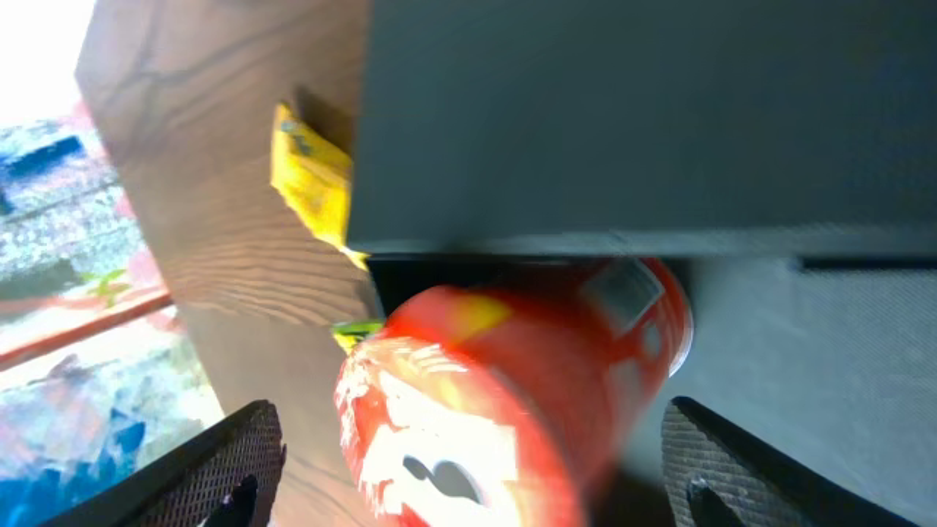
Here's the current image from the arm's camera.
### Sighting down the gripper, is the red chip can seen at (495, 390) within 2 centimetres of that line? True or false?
True.

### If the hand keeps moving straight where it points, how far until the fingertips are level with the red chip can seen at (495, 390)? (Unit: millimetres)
7 millimetres.

